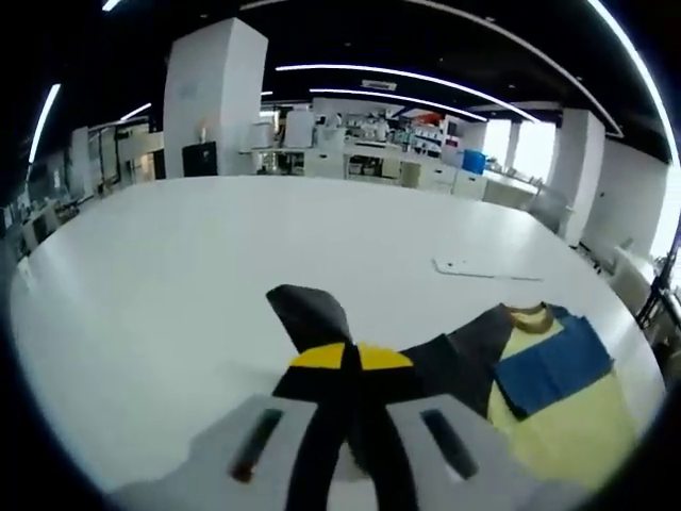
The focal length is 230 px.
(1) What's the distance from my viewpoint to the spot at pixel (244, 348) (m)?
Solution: About 0.223m from the camera.
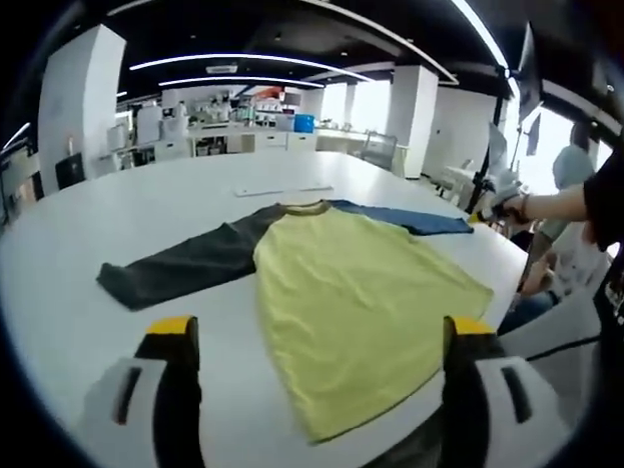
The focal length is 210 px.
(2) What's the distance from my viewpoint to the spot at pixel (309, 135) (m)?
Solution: About 2.499m from the camera.
